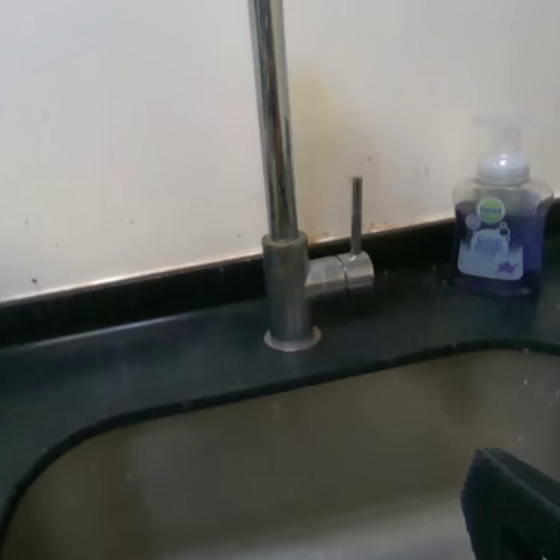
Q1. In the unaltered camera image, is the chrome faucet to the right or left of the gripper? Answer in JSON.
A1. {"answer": "right"}

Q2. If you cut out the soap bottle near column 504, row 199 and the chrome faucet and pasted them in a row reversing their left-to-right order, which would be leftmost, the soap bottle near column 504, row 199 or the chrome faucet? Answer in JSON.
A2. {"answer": "the soap bottle"}

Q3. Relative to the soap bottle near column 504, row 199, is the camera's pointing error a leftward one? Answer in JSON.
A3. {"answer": "yes"}

